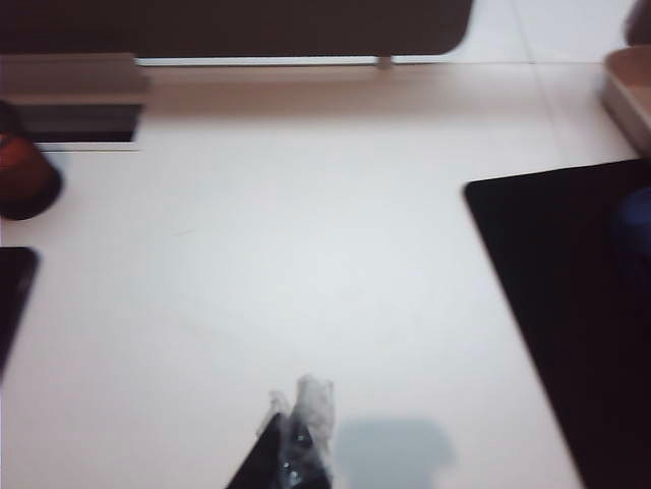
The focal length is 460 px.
[INFO] nearest pick (the point at (x=366, y=107), the phone seen at (x=11, y=295)): The phone seen at (x=11, y=295).
[INFO] nearest pick (the point at (x=90, y=61), the black mat seen at (x=569, y=307)): The black mat seen at (x=569, y=307).
[INFO] nearest pick (the point at (x=303, y=100), the point at (x=280, y=369)): The point at (x=280, y=369).
[INFO] nearest pick (the point at (x=554, y=194), the point at (x=498, y=349)): The point at (x=498, y=349).
[INFO] viewer distance to the point at (x=54, y=402): 0.42 m.
